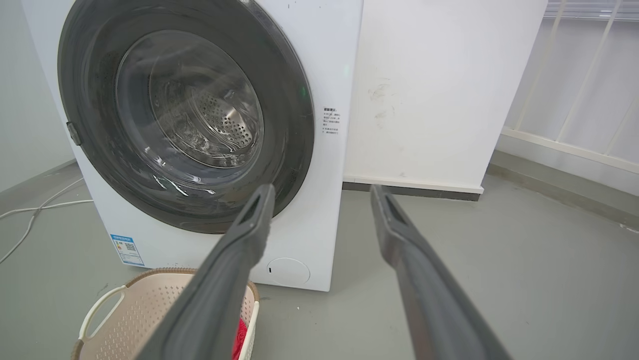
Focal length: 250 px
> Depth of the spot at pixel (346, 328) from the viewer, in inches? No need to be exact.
It's roughly 24 inches from the lens.
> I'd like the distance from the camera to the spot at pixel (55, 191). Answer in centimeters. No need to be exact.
107 centimeters from the camera.
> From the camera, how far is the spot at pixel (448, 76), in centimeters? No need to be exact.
91 centimeters, roughly.
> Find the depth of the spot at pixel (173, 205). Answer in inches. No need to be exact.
Roughly 21 inches.
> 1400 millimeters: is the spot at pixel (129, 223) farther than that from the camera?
no
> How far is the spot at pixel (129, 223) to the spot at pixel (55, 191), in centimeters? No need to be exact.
Looks like 83 centimeters.
